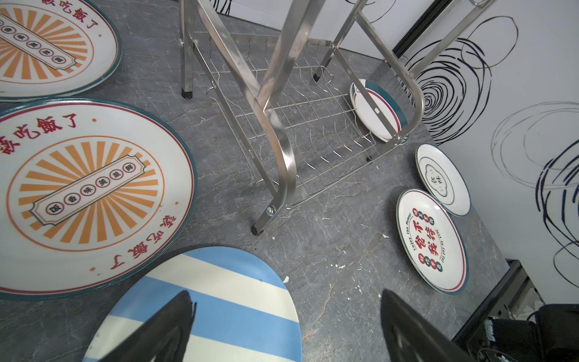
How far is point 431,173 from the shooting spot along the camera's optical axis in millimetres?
550

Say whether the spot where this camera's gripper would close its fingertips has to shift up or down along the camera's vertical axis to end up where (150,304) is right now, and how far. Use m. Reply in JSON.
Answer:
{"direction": "down", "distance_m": 0.061}

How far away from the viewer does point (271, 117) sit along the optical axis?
0.168 meters

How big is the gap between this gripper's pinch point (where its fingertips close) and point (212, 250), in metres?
0.173

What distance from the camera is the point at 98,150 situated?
0.233 meters

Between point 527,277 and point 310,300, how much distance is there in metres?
0.679

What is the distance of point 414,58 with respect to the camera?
28.92 inches

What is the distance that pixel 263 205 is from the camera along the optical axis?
0.992ft

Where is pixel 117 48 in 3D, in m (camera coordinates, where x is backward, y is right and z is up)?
(-0.277, -0.233, 0.173)

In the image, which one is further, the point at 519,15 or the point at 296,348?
the point at 519,15

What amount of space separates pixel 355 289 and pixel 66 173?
0.386 metres

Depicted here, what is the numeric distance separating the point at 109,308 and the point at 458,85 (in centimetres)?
92.5

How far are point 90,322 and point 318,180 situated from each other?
0.323m

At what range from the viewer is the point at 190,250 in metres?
0.231

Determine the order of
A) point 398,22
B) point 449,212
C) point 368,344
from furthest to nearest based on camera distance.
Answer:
point 398,22, point 449,212, point 368,344

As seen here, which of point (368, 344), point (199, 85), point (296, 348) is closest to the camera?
point (296, 348)

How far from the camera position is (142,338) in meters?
0.064

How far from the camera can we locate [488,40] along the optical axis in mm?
571

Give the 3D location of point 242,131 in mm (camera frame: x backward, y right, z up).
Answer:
(-237, -54, 58)

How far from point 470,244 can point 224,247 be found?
59.4 centimetres

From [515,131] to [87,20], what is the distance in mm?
934

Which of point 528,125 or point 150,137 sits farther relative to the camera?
point 528,125

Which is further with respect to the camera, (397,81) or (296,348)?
(397,81)

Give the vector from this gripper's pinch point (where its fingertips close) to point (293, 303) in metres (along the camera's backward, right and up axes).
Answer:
(-0.171, 0.008, -0.095)

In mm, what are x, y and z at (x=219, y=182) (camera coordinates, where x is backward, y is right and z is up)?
(-287, -97, 2)

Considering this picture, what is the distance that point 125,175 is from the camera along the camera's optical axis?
236mm

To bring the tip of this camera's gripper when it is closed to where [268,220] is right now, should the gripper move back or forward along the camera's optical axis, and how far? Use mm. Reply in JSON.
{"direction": "forward", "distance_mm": 137}
